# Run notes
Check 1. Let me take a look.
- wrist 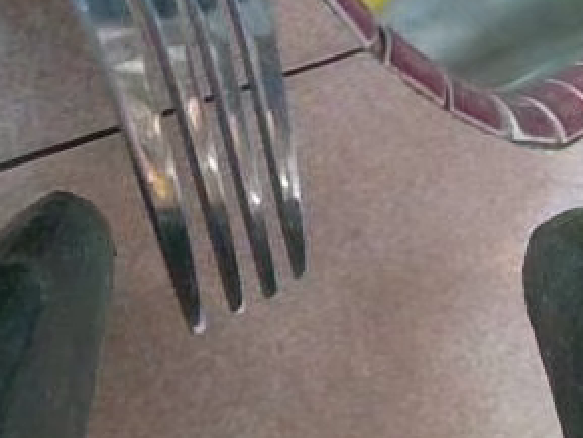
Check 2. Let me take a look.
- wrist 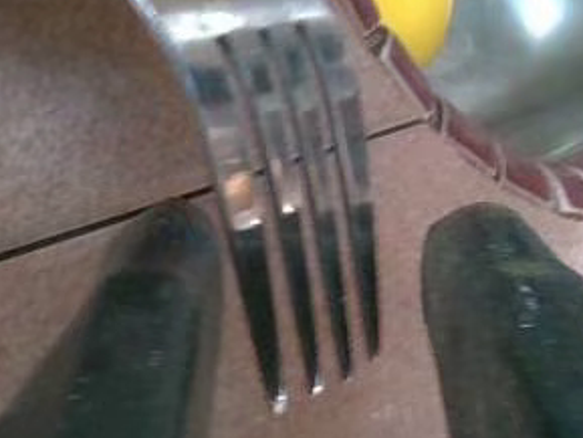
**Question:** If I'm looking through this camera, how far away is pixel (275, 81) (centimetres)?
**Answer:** 8.7 centimetres

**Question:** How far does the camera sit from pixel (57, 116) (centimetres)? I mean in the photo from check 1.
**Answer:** 11.1 centimetres

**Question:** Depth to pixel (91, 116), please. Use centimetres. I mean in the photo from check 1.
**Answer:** 11.5 centimetres

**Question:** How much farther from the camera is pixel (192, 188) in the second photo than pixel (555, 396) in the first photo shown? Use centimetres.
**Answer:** 2.1 centimetres

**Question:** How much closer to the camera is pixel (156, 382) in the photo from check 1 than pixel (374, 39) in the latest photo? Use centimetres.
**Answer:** 3.8 centimetres

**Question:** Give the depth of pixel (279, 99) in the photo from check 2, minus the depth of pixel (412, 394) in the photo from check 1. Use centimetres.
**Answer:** -6.5 centimetres

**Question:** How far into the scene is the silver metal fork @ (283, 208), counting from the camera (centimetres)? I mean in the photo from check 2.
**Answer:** 8.6 centimetres

